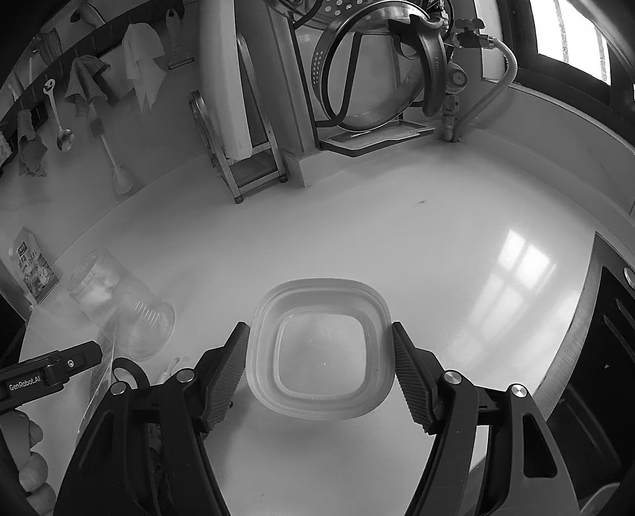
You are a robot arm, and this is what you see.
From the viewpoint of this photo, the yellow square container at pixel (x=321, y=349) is 15.4 centimetres away.
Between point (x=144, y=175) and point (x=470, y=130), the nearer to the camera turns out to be point (x=470, y=130).
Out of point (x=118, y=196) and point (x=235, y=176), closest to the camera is point (x=235, y=176).
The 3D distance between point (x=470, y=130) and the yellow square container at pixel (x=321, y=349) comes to 43.4 centimetres.
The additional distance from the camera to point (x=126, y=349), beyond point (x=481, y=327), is 2.1 centimetres.
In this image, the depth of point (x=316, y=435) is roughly 11.4 centimetres.
